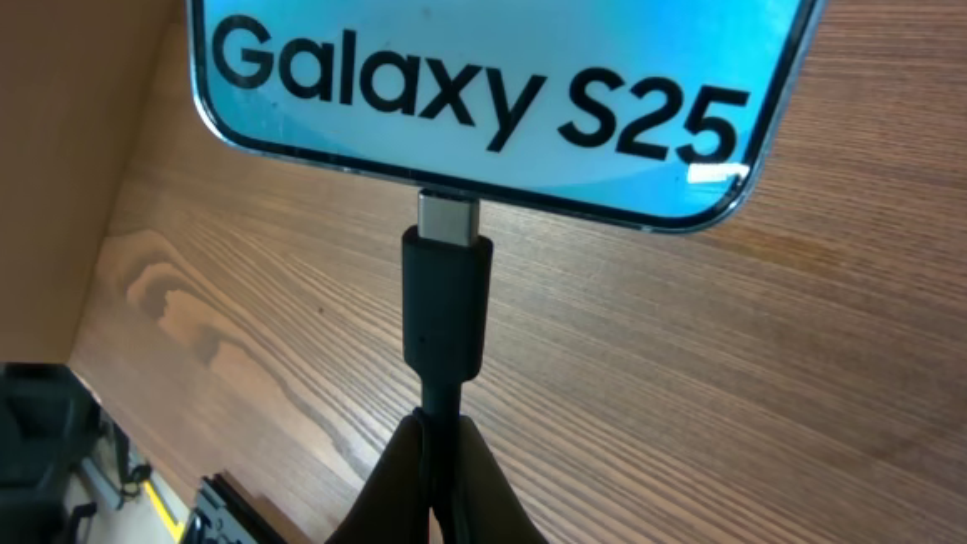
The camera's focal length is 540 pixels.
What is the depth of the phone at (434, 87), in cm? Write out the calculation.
Actual span ≈ 7.0 cm
Edges: (192, 87), (790, 87)
Apparent span = 790 - 192 = 598 px
Distance = focal length × actual span / apparent span = 540 × 7.0 / 598 = 6.3 cm
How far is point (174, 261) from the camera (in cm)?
64.4
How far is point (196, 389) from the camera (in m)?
0.58
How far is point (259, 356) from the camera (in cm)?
52.7
